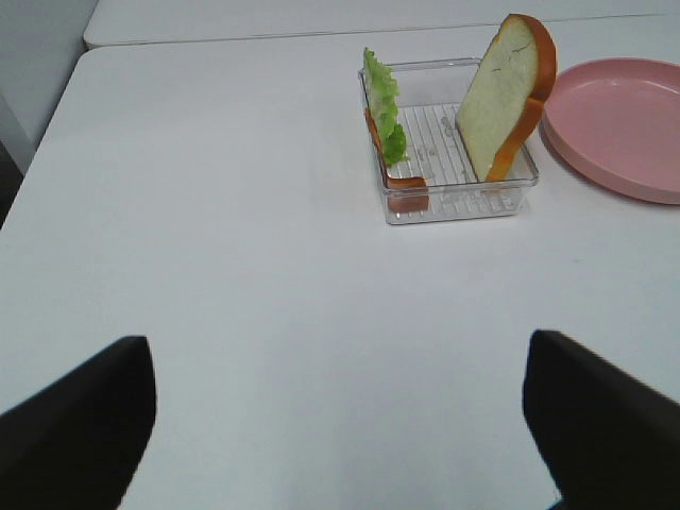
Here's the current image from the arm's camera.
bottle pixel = No bottle in this image.
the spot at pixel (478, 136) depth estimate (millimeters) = 500
